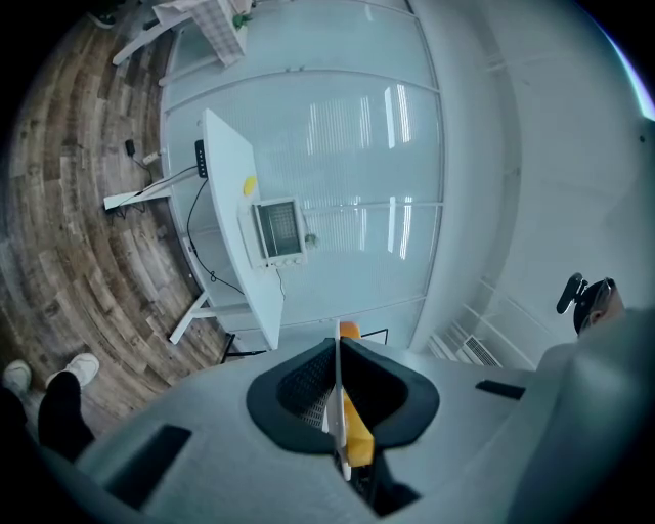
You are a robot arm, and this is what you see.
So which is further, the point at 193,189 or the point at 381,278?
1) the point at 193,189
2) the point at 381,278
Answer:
2) the point at 381,278
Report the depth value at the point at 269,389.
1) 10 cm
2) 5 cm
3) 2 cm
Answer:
2) 5 cm
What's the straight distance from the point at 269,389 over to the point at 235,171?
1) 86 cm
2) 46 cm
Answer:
1) 86 cm
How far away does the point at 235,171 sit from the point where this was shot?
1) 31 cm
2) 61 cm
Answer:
2) 61 cm
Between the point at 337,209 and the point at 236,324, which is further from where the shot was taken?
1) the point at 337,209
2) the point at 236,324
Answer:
2) the point at 236,324
